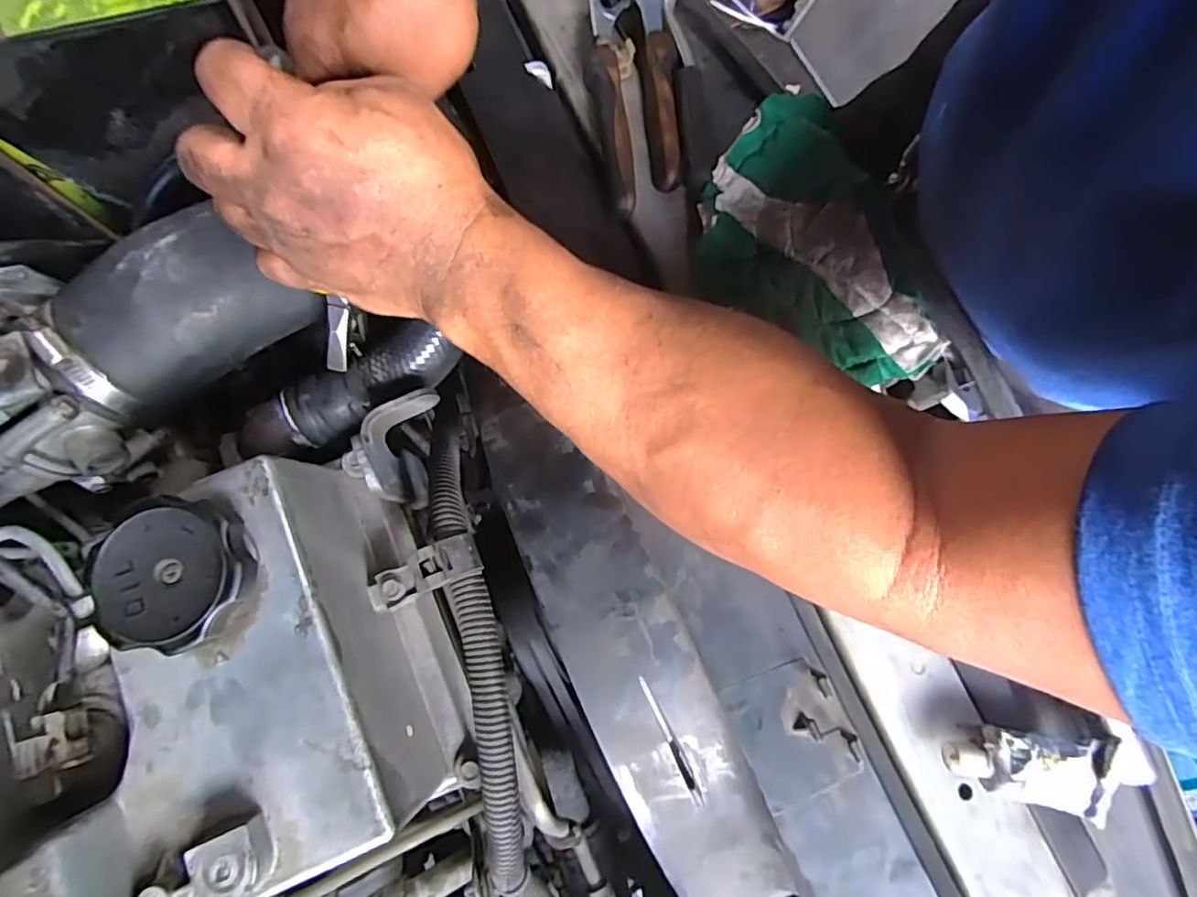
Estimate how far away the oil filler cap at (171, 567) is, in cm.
25.9
